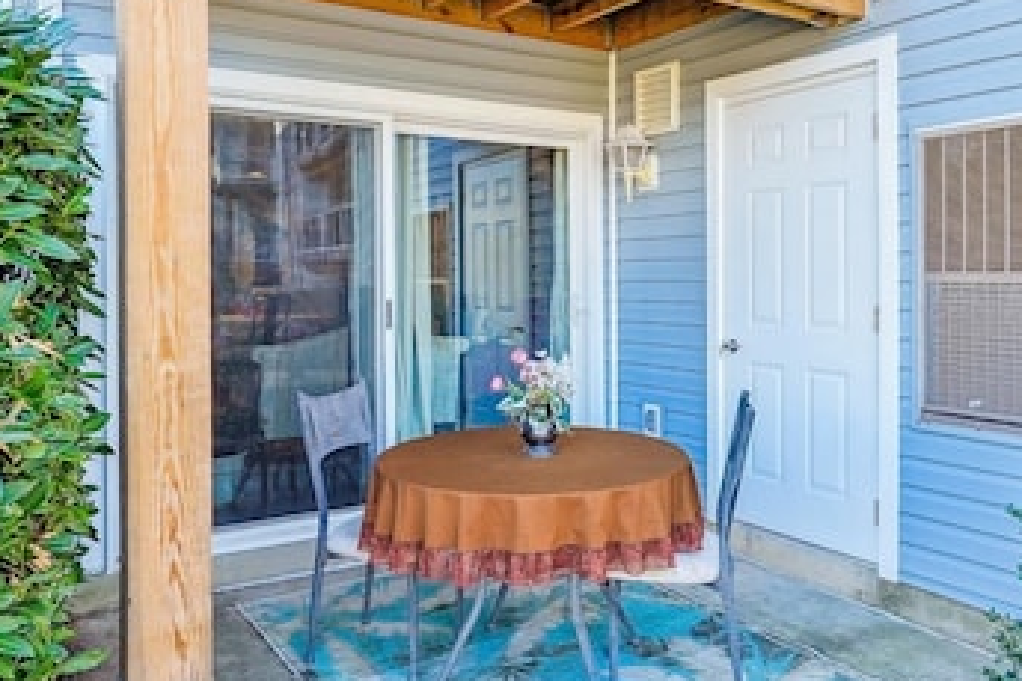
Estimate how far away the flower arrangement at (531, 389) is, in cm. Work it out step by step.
Opposite edges: (490, 388), (573, 388)
Physical size ≈ 29.6 cm
Size in pixels = 573 - 490 = 83 px
Focal length ≈ 870 px
Depth = focal length · physical size / size in pixels = 870 · 29.6 / 83 = 310.3 cm
